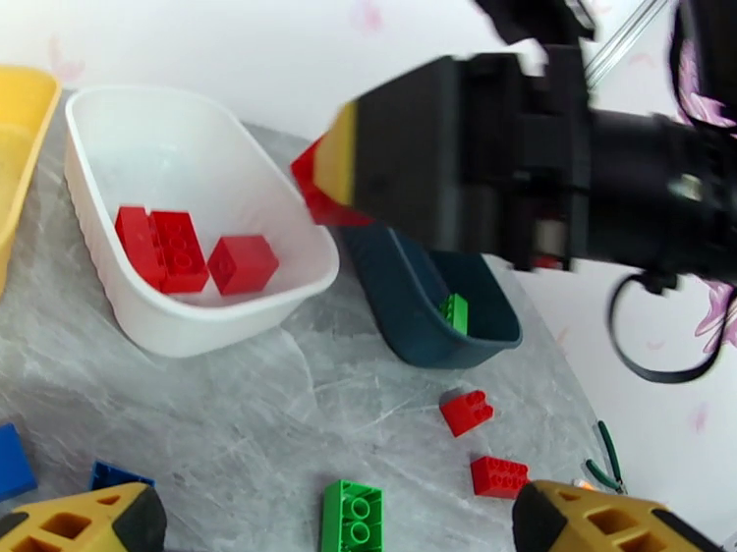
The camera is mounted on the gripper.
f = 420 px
Vertically in the image, from the white tray located at <157, 147> to the green brick located at <351, 537>: up or down? Down.
I need the white tray located at <157, 147> lined up with the gripper without moving the gripper. Should I move it left or right, as it appears in the image? Right.
Moving the green brick located at <351, 537> horizontally to reach the white tray located at <157, 147>: right or left? Left.
Seen from the camera, does the white tray located at <157, 147> appear closer or farther than the green brick located at <351, 537>? Farther.
